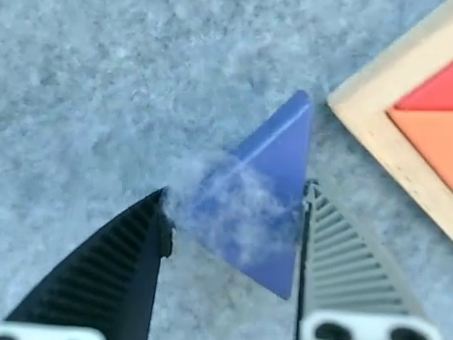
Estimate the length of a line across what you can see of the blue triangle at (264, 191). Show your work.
Real span ~ 2.7 cm
Opposite edges: (201, 183), (302, 196)
Span in pixels = sqrt((302 - 201)**2 + (196 - 183)**2) = 102 px
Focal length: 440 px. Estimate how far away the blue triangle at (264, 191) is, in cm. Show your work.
Depth = focal length * real span / span in pixels = 440 * 2.7 / 102 = 11.6 cm
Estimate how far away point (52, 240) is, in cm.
14.0
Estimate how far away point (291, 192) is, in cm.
11.7
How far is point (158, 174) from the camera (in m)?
0.128
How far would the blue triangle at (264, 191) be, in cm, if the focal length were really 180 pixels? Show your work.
Depth = focal length * real span / span in pixels = 180 * 2.7 / 102 = 4.8 cm
